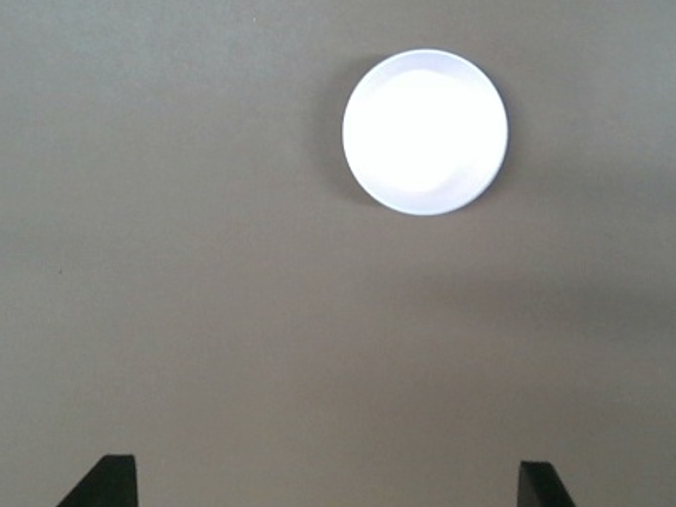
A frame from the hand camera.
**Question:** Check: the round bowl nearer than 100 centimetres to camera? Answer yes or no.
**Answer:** yes

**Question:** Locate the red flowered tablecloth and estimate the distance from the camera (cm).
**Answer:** I can't find the red flowered tablecloth in this picture.

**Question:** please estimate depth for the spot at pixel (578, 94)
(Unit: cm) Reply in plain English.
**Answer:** As far as I can tell, the spot at pixel (578, 94) is 49.8 centimetres from the camera.

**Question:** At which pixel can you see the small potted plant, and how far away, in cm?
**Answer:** I don't see any small potted plant in this image.

